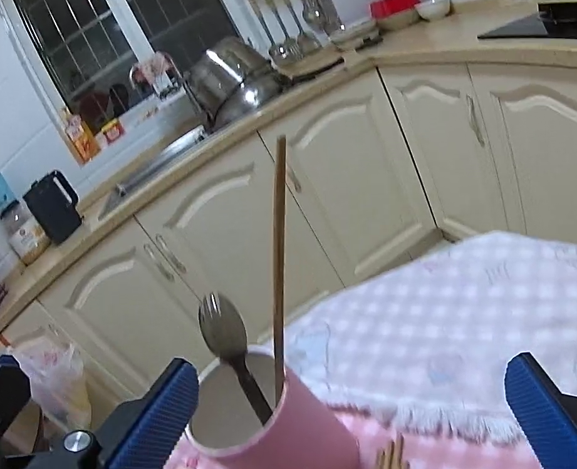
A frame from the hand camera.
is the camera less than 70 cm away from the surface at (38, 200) No.
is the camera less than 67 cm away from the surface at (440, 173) No.
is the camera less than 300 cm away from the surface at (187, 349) Yes.
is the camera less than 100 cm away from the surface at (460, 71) Yes.
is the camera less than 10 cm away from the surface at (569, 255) No.
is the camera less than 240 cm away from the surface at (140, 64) Yes.
